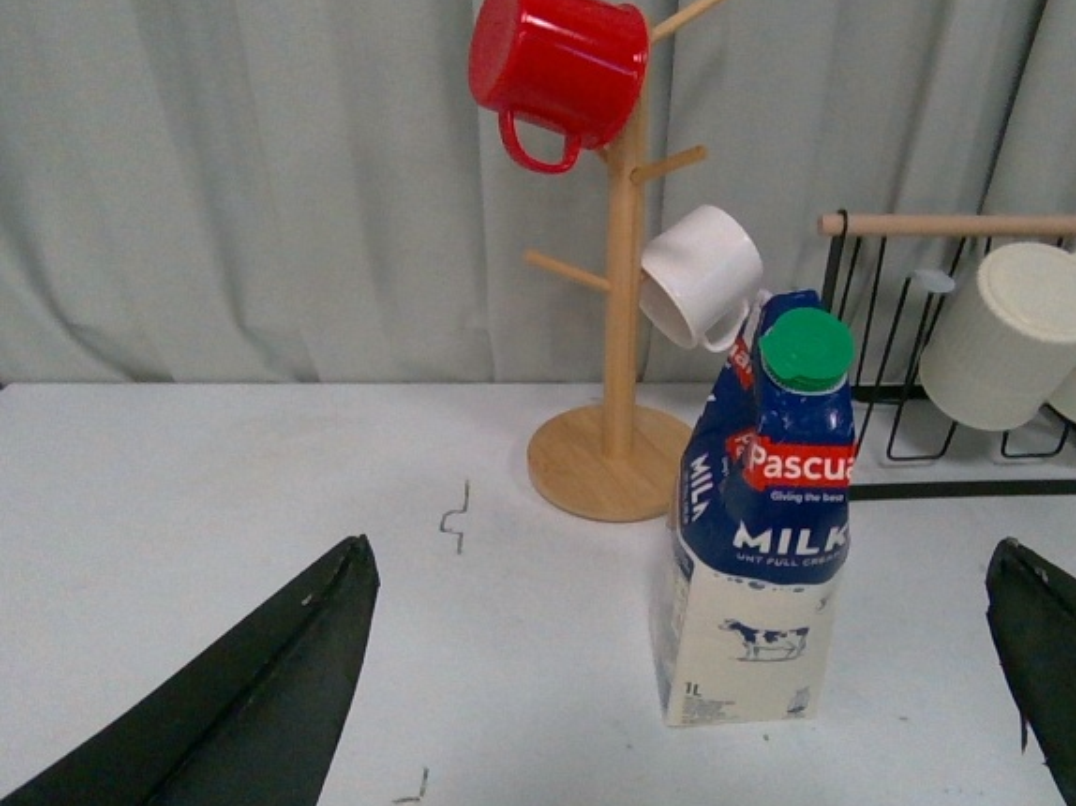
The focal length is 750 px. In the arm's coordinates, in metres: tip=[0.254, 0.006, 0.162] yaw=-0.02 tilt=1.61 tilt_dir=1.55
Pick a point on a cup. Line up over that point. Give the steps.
Cup: pixel (702, 267)
Where the gripper would land: below the picture
Gap right in the picture ≈ 0.058 m
Gap up in the picture ≈ 0.358 m
Picture right, in the arm's axes = (cos(yaw), sin(yaw)) = (cos(-0.02), sin(-0.02)) = (1.000, -0.020)
Picture up, in the arm's axes = (-sin(yaw), cos(yaw)) = (0.020, 1.000)
Move = gap right · picture right + gap up · picture up = 0.058 · (1.000, -0.020) + 0.358 · (0.020, 1.000) = (0.065, 0.357) m
Goal = tip + move = (0.254, 0.006) + (0.065, 0.357) = (0.319, 0.363) m
Length of the move = √(0.065² + 0.357²) = 0.363 m
Lined up already (within 0.02 m)? 0.363 ≥ 0.02, so no
